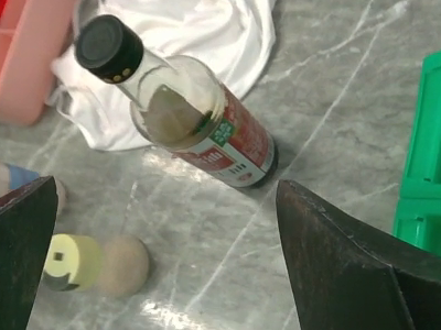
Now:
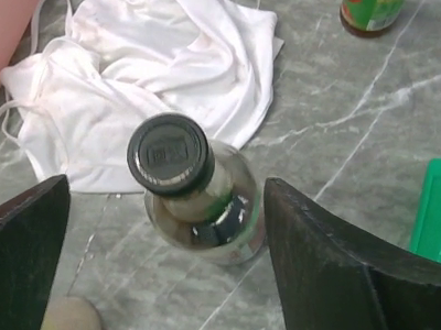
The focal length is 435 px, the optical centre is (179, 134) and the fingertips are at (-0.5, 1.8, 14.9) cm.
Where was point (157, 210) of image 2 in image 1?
[141, 119]
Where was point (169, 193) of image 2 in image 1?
[104, 67]
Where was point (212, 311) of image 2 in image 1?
[239, 232]
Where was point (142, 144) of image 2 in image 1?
[83, 41]
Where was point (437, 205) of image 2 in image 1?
[430, 97]
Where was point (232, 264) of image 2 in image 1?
[247, 185]
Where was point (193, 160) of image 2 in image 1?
[116, 40]
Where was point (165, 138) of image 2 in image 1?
[99, 31]
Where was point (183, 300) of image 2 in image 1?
[214, 226]
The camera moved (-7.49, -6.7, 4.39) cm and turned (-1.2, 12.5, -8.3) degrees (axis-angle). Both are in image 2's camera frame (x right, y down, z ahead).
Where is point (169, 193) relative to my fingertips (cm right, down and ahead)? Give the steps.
In image 1: (104, 67)
Lens distortion: small
Corrected for the turn = (104, 67) rotated by (1.2, -12.5, 8.3) degrees = (13, 35)
Parallax in y = 35 - 193 = -158 px
Pixels from centre = 35 - 134 = -99 px
Depth = (focal length · move down - pixels from centre · move ahead) / parallax = (435 · (-6.7) - (-99) · 4.39) / (-158) = (-2914.5 - (-434.61)) / (-158) = -2479.89 / (-158) = 15.7 cm
Right of the camera = (x - centre x) · depth / focal length = (169 - 179) · 15.7 / 435 = -0.4 cm
Down from the camera = (y - centre y) · depth / focal length = (193 - 134) · 15.7 / 435 = 2.1 cm
From the fingertips = (right, down, depth) - fingertips = (-0.4, 2.1, 15.7) - (-0.5, 1.8, 14.9) = (0.1, 0.3, 0.8) cm
Between the fingers? yes
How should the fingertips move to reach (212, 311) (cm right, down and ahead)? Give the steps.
In image 1: (239, 232)
Lens distortion: small
Corrected for the turn = (239, 232) rotated by (1.2, -12.5, 8.3) degrees = (130, 223)
Parallax in y = 223 - 311 = -88 px
Pixels from centre = 223 - 134 = 89 px
Depth = (focal length · move down - pixels from centre · move ahead) / parallax = (435 · (-6.7) - 89 · 4.39) / (-88) = (-2914.5 - 390.71) / (-88) = -3305.21 / (-88) = 37.6 cm
Right of the camera = (x - centre x) · depth / focal length = (212 - 179) · 37.6 / 435 = 2.9 cm
Down from the camera = (y - centre y) · depth / focal length = (311 - 134) · 37.6 / 435 = 15.3 cm
From the fingertips = (right, down, depth) - fingertips = (2.9, 15.3, 37.6) - (-0.5, 1.8, 14.9) = (3.4, 13.5, 22.7) cm
Between the fingers? no
